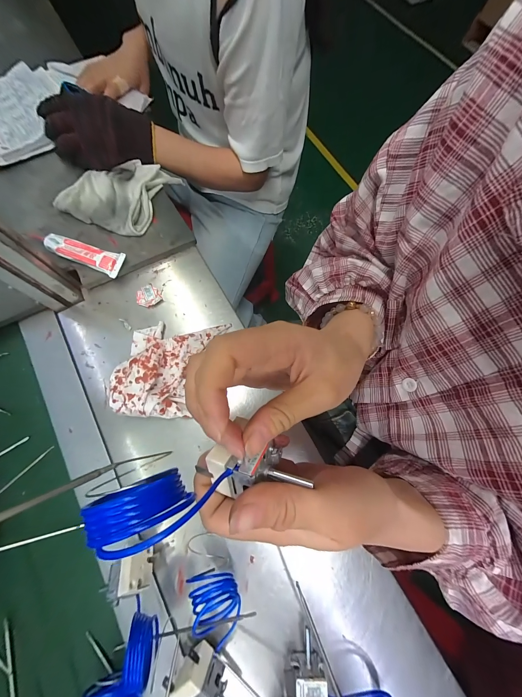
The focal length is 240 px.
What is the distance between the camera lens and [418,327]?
201mm

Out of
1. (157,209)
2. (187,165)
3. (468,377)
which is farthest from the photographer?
(187,165)

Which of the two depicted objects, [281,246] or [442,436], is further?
[281,246]

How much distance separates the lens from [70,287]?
33.2 cm

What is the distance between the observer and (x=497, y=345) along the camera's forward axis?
17.5 cm

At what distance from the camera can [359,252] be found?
0.277 metres

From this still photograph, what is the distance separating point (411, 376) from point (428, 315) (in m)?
0.060

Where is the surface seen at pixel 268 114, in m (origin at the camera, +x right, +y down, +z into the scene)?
(0.012, -0.359, 0.375)

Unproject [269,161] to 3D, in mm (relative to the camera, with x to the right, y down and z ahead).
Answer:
(15, -337, 441)

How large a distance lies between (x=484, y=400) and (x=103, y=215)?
1.675 ft

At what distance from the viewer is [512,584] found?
0.173 meters

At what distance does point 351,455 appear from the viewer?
1.196 feet

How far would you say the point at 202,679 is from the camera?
0.692ft

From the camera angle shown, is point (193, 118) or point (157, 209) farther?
point (193, 118)

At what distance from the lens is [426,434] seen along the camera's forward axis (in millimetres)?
216

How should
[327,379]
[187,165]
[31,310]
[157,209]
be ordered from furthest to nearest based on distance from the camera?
1. [187,165]
2. [157,209]
3. [31,310]
4. [327,379]

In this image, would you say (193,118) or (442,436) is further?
(193,118)

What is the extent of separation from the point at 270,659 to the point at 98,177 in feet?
2.168

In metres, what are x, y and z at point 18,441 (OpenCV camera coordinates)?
(-0.295, 0.112, 0.297)

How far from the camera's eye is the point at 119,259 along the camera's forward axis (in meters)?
0.345

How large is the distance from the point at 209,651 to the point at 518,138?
17.61 inches

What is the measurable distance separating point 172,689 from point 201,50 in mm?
757

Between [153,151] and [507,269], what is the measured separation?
0.500 m
